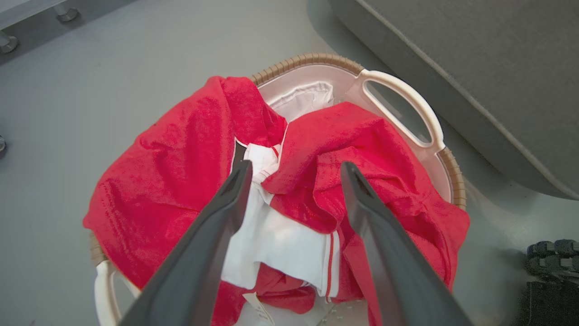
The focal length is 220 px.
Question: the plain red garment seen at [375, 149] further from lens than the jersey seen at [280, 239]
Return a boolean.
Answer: true

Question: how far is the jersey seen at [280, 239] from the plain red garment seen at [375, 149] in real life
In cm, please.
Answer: 12cm

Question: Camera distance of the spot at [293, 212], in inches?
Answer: 8in

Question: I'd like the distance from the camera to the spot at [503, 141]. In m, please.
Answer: 0.29m

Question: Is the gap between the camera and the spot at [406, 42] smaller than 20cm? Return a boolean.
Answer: false

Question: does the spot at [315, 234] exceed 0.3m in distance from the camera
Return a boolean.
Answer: false

